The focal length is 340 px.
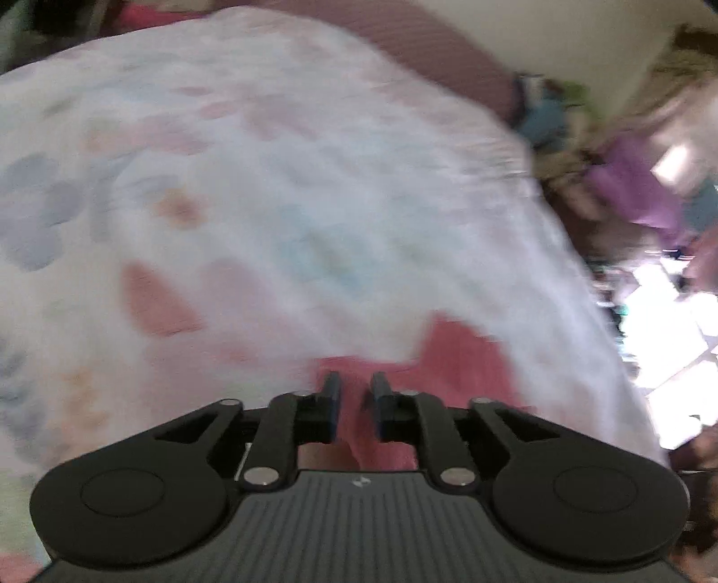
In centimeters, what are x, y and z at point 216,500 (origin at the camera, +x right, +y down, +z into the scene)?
(-2.7, 3.7, 5.0)

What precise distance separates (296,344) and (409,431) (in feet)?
0.679

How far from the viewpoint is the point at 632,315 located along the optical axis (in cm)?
236.5

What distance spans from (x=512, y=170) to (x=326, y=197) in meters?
1.210

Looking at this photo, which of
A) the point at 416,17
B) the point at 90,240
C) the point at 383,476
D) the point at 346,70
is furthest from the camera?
the point at 416,17

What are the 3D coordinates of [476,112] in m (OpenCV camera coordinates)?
(0.570, -0.911, 1.392)

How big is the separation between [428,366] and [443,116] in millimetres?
1322

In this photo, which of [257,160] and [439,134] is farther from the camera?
[439,134]

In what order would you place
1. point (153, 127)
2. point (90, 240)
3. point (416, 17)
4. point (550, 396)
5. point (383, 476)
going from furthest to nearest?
point (416, 17), point (550, 396), point (153, 127), point (90, 240), point (383, 476)

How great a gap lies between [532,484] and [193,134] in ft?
1.764

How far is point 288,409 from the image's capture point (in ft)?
0.302

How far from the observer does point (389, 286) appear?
1.424 feet

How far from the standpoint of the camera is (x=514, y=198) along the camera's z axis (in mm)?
1157

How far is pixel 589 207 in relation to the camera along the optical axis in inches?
60.68

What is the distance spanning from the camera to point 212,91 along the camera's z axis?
1.758 feet

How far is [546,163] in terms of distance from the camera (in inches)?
65.92

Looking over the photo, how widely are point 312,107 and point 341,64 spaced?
2.177ft

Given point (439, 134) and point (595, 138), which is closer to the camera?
point (439, 134)

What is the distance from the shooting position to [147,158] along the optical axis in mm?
333

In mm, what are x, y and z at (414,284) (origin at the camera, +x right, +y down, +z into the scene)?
(76, -20, 466)

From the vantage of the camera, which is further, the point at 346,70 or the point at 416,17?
the point at 416,17

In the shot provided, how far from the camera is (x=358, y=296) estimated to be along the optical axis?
392 mm

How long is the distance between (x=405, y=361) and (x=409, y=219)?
30.8 cm
